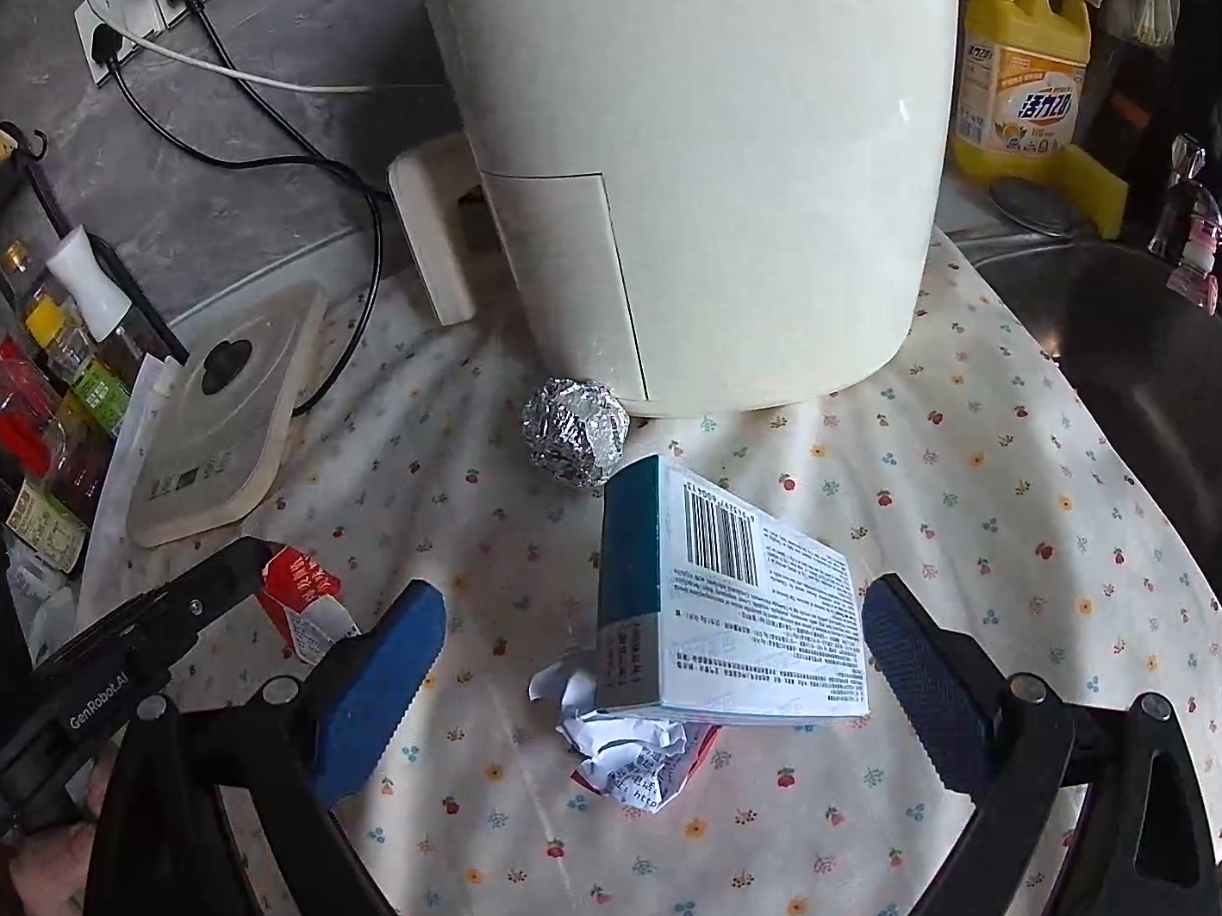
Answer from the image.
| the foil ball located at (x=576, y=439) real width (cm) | 4.9 |
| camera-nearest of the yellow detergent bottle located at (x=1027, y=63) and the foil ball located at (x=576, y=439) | foil ball |
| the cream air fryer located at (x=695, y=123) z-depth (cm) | 14.0 |
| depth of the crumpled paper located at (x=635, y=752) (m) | 0.145 |
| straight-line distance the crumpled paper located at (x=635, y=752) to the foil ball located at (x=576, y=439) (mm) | 123 |
